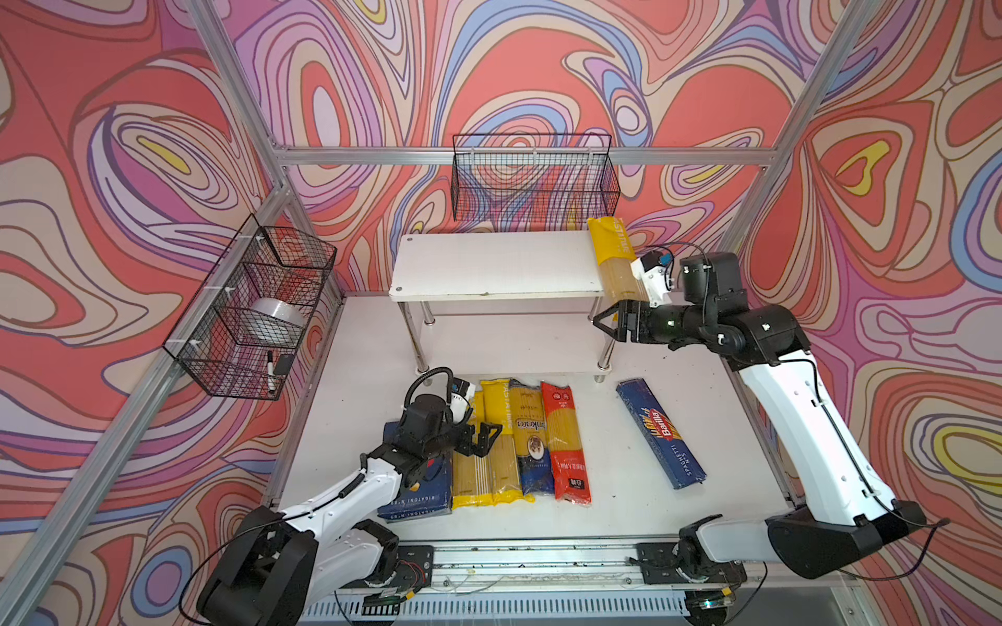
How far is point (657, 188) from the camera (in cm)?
102.1
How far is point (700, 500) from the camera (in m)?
0.850
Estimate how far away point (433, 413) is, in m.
0.666
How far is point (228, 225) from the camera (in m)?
0.774
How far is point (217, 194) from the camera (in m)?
0.752
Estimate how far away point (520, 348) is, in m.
1.022
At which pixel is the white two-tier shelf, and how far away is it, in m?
(548, 265), 0.802 m
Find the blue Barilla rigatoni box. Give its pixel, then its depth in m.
(431, 493), 0.773 m
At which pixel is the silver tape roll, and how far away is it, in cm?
(276, 311), 74.8 cm
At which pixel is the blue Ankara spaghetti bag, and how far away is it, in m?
(533, 426), 0.913 m
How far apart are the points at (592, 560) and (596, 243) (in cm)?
64.8
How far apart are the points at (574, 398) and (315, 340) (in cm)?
77.3
